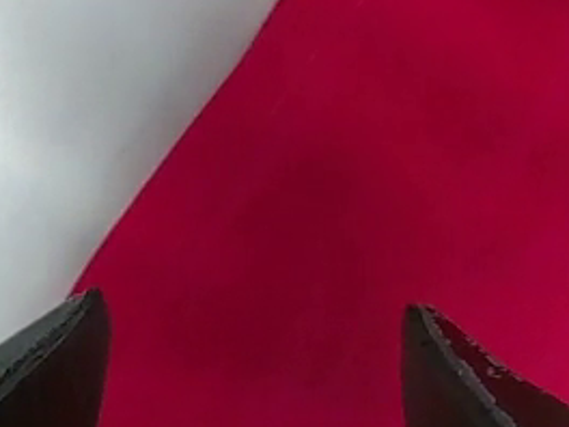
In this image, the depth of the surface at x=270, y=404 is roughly 22 centimetres.
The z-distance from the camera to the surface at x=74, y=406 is 13 centimetres.
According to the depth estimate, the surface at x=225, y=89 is 19 centimetres from the camera.
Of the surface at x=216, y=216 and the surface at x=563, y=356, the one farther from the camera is the surface at x=563, y=356.
